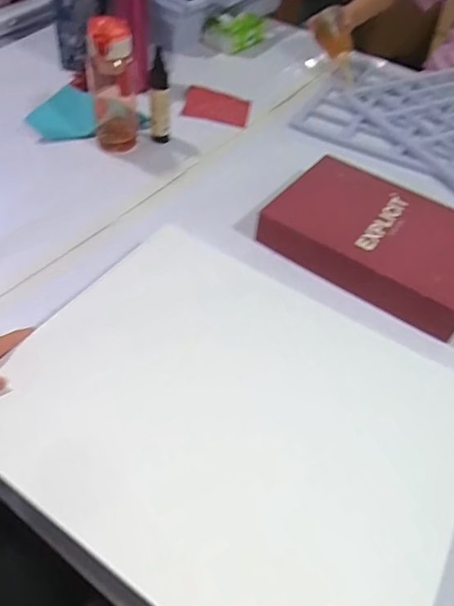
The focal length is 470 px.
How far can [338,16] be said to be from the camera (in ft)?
3.53

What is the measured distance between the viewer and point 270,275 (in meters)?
0.62

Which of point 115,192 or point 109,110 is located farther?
point 109,110

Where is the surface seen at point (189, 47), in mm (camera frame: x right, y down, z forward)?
(-95, -654, 1197)

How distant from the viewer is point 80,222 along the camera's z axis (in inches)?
27.20

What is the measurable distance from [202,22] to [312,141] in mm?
506

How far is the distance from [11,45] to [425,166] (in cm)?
98.5

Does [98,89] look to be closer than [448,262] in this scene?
No

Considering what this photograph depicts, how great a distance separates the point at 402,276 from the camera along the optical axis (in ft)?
2.07

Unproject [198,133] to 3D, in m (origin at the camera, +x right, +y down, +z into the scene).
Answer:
(-0.055, -0.320, 0.889)

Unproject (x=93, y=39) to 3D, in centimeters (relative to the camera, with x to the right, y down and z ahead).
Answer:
(-20.4, -40.3, 71.1)

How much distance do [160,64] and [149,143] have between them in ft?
0.44

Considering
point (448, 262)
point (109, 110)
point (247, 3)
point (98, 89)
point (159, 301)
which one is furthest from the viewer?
point (247, 3)

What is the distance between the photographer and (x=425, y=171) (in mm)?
905

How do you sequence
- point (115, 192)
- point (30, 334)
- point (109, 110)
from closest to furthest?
point (30, 334) < point (115, 192) < point (109, 110)

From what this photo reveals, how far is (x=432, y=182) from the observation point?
0.88 metres

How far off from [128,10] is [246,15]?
1.425 feet

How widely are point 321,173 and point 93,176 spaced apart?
365 millimetres

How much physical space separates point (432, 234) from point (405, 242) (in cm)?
4.8

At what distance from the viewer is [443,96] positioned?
1.09 metres

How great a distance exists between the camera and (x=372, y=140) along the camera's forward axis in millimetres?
973

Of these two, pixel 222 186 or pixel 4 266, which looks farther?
pixel 222 186

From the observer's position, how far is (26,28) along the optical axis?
113.0cm
